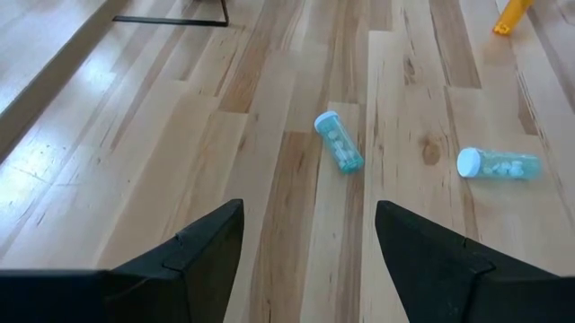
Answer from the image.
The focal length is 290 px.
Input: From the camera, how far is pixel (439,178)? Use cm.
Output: 27.6 centimetres.
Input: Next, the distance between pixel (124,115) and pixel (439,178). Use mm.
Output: My estimate is 349 millimetres.
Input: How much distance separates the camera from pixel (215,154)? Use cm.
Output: I'd say 30.2 centimetres.
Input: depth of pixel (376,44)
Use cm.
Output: 39.1 centimetres.
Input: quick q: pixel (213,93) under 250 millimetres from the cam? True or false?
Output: false
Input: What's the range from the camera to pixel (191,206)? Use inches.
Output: 10.6 inches from the camera.
